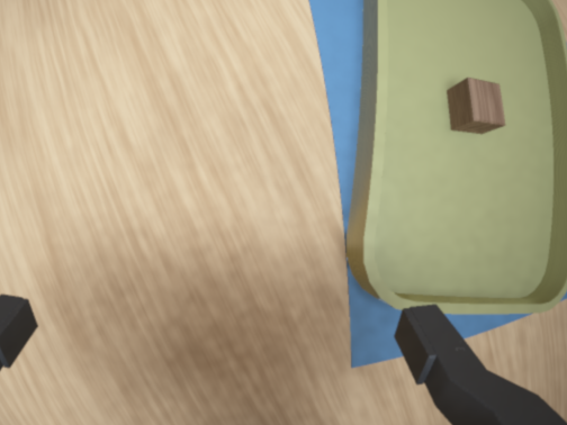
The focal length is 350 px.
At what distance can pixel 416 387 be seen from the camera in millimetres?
204

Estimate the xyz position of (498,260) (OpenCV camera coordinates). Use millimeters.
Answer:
(147, 33, 209)

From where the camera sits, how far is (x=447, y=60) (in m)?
0.207

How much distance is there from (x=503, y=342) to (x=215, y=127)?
0.809 ft

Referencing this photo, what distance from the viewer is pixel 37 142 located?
0.568 feet

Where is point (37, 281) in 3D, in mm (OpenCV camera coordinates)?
(-144, 44, 172)

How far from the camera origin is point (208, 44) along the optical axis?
0.189 m

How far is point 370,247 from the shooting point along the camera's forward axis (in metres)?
0.170

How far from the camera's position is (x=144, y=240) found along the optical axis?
182mm

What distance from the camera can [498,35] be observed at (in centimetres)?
21.6

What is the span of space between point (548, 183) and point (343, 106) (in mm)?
174

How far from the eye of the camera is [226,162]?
0.621ft

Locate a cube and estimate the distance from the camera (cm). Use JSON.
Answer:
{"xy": [475, 106], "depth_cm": 17.9}

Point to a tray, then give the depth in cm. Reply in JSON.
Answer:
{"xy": [443, 177], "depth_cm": 20.4}

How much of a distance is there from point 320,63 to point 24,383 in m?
0.279

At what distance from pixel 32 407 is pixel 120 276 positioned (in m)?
0.122
